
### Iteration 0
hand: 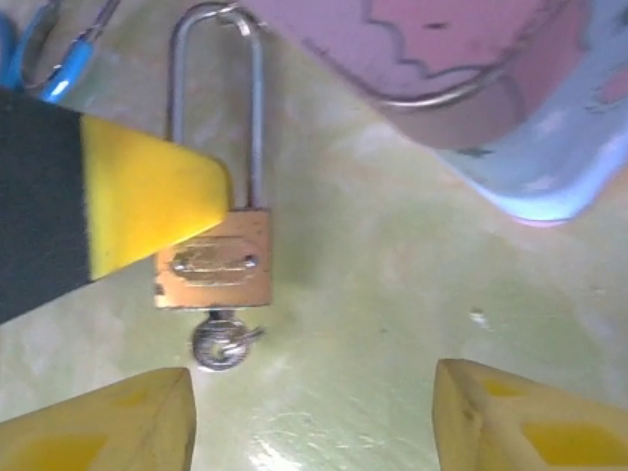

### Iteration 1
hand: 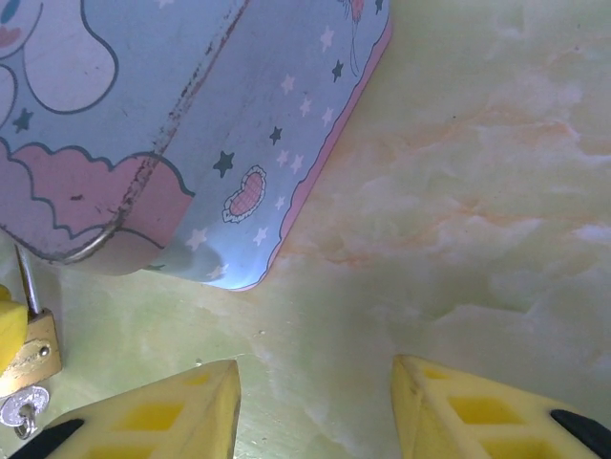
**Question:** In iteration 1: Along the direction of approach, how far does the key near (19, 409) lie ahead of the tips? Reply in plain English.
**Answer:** Roughly 3.6 cm.

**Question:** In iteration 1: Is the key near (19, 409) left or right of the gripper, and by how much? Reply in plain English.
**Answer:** Around 11.8 cm to the left.

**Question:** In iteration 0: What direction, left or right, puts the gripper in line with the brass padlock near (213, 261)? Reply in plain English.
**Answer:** My answer: left.

